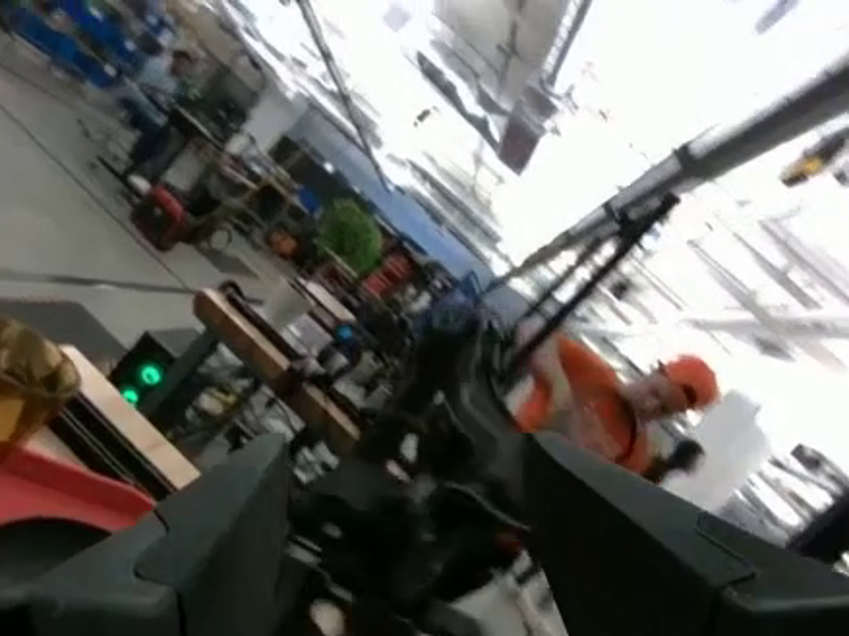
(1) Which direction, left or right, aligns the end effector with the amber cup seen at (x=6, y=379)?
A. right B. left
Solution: B
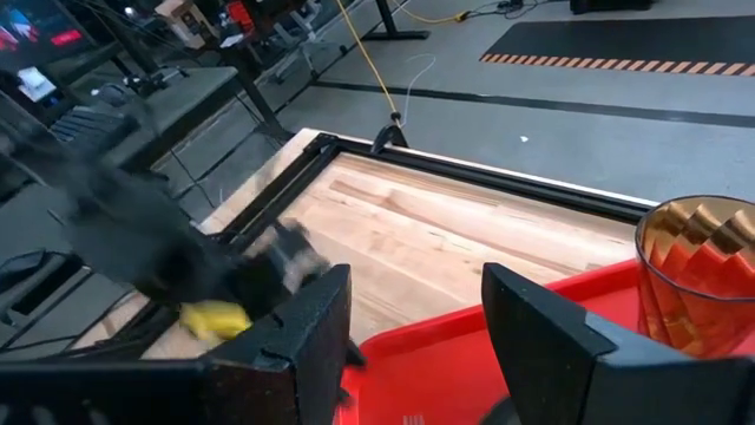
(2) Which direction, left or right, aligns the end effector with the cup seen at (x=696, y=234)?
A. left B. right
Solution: B
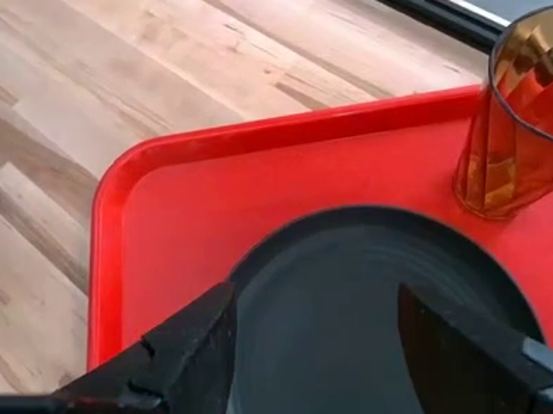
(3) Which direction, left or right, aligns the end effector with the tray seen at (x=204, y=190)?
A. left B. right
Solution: A
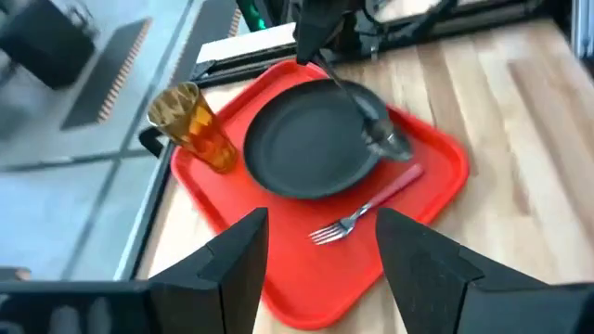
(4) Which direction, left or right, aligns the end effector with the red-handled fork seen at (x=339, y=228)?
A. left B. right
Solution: B
